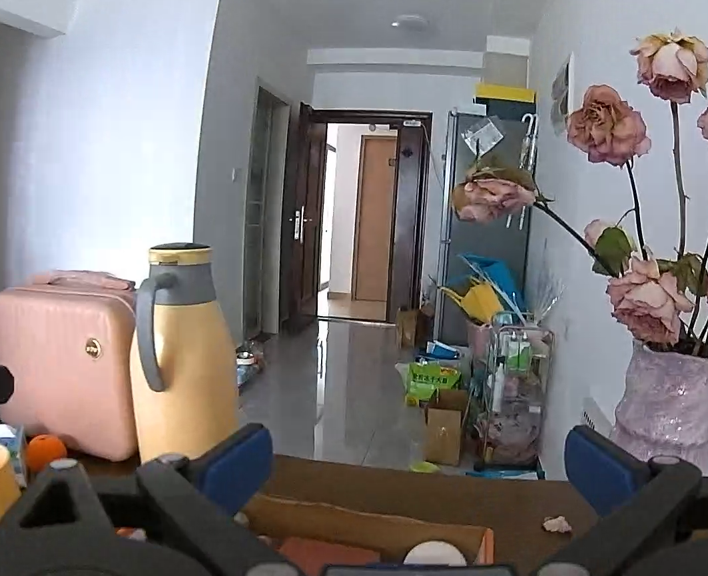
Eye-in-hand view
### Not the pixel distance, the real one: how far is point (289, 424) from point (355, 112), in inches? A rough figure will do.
distance from point (289, 424) to point (355, 112) is roughly 124in

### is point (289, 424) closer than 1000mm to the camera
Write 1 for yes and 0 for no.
0

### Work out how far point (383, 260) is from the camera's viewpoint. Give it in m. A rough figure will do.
Point (383, 260) sits 5.08m from the camera.

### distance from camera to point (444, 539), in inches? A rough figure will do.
Seen from the camera, point (444, 539) lies at a depth of 17in.

